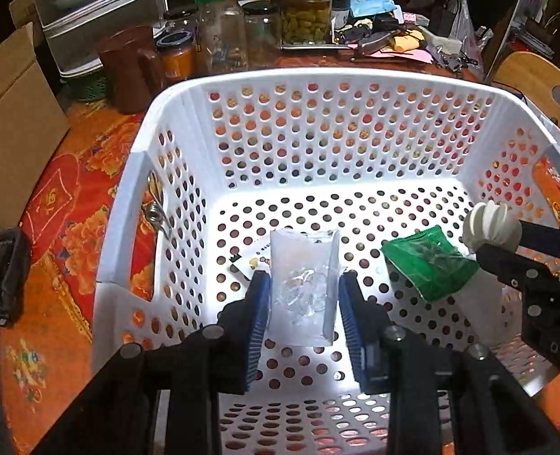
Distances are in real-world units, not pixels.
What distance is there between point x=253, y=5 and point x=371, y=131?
0.29 meters
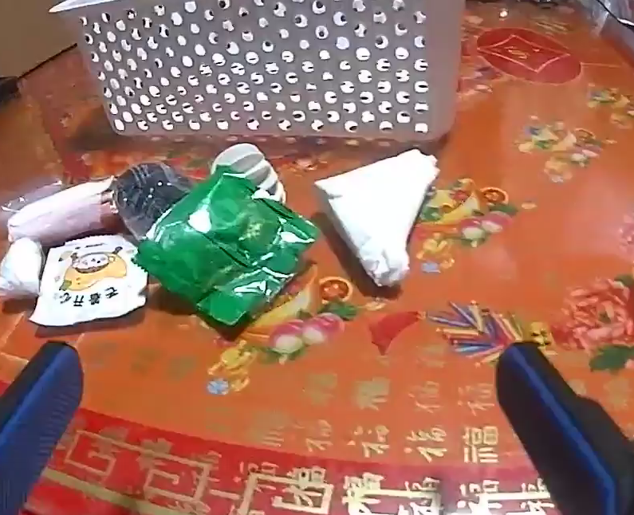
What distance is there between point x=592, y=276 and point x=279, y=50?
0.22 meters
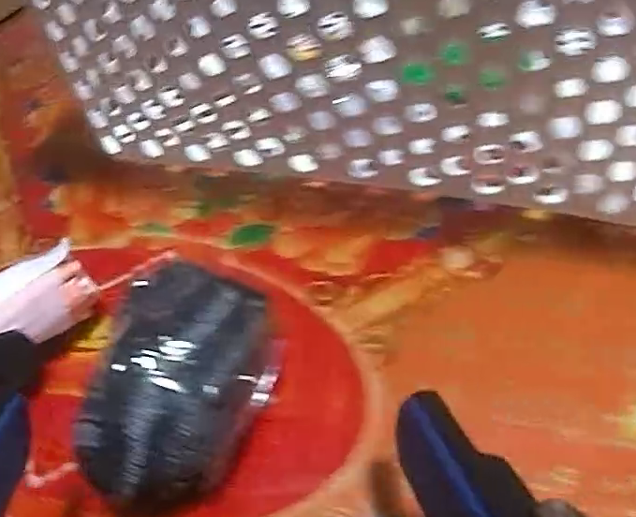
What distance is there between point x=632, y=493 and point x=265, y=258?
0.15 meters
